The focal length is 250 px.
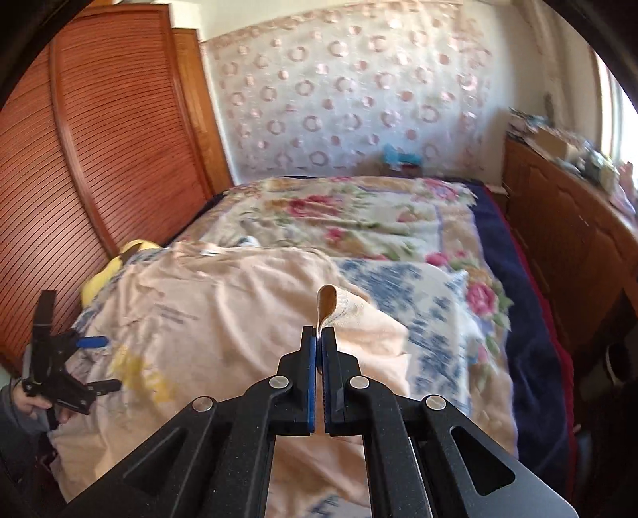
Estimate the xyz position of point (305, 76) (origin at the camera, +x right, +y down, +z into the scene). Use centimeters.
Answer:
(-9.7, -149.4, 144.4)

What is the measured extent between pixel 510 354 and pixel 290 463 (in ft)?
1.763

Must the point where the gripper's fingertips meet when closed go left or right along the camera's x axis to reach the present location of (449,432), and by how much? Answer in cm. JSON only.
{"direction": "right", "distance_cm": 3.5}

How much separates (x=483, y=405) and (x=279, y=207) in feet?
3.629

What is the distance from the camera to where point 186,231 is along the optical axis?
3.272 feet

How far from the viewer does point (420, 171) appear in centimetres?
153.1

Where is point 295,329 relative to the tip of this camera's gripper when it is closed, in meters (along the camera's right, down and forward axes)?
(-0.021, 0.015, 0.086)

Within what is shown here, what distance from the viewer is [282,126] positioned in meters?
1.775

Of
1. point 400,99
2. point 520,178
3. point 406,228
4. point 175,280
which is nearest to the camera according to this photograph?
point 175,280

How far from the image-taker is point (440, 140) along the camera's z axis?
150.0 centimetres

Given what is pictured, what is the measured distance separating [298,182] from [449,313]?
1245 millimetres

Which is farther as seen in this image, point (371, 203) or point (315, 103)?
point (315, 103)

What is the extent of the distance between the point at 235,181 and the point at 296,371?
2.485 m

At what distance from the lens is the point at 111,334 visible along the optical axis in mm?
258

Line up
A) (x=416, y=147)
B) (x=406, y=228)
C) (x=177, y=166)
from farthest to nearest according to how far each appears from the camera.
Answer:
1. (x=416, y=147)
2. (x=177, y=166)
3. (x=406, y=228)

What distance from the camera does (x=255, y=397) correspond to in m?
0.067

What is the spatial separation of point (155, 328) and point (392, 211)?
36.46 inches

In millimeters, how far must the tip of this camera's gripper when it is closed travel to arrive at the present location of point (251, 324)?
122

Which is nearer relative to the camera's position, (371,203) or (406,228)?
(406,228)

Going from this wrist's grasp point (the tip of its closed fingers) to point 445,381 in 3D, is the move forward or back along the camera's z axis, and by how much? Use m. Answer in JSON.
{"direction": "forward", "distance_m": 0.042}

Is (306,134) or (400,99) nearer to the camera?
(400,99)

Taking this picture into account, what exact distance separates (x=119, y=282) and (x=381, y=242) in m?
0.726

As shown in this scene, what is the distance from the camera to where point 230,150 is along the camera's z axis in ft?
6.621

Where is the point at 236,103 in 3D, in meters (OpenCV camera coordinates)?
(-0.708, -1.455, 1.681)

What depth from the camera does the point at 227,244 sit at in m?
0.919

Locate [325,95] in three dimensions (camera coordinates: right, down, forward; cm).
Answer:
(6.1, -134.3, 152.2)

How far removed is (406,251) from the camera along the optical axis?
2.384 feet
